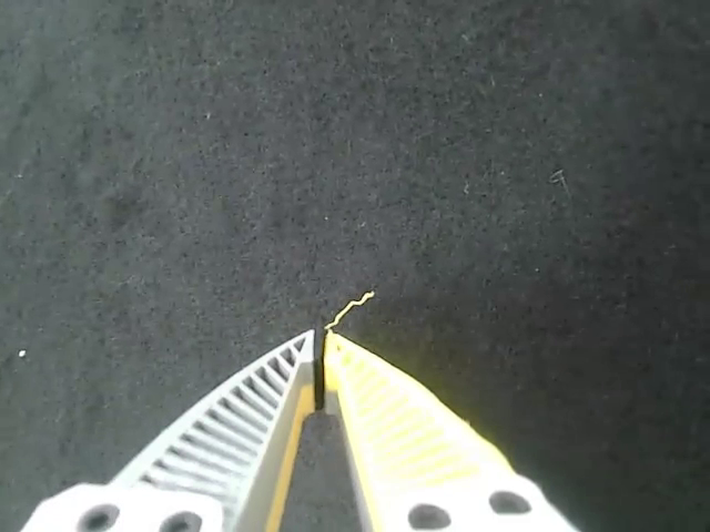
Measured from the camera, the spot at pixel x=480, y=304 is 14 centimetres away.
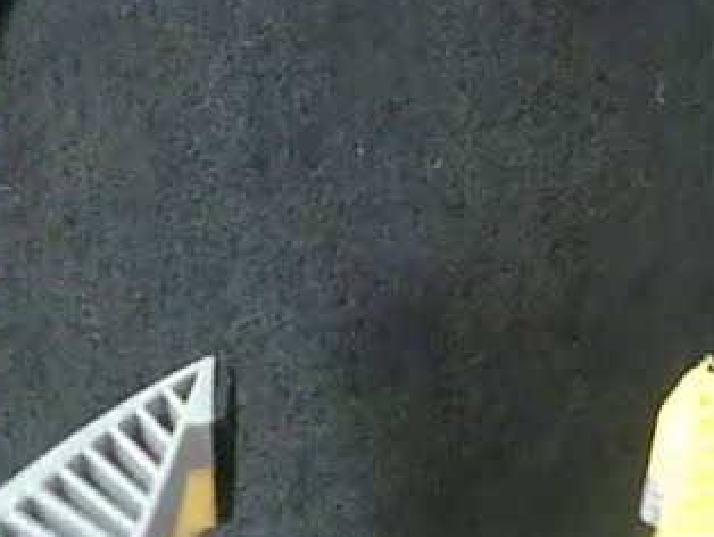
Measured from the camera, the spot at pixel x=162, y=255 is 16 centimetres away.
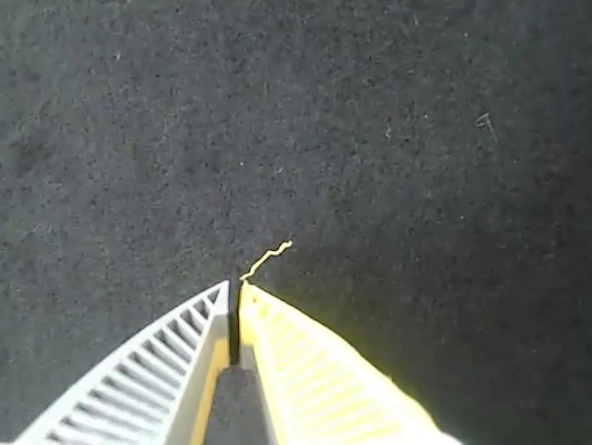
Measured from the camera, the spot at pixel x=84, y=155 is 16 centimetres away.
